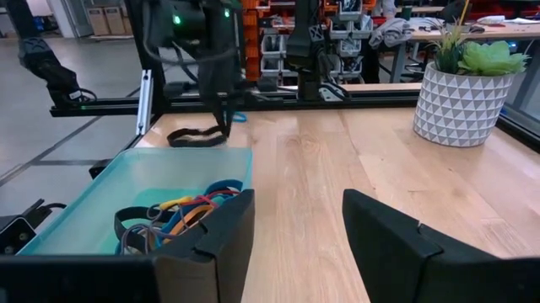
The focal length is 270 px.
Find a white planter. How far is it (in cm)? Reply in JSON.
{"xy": [460, 103], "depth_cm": 44.4}
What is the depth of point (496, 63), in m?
0.416
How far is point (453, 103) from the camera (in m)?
0.450
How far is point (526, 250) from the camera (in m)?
0.295
